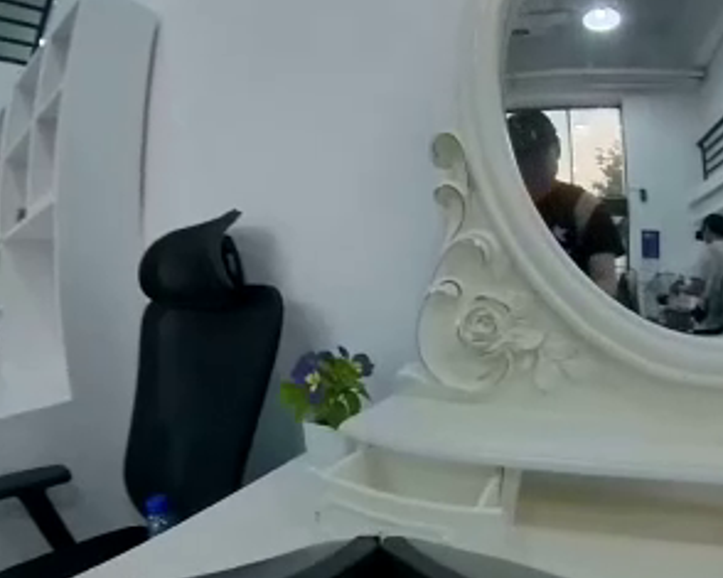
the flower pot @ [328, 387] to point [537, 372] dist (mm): 244
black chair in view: true
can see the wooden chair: false
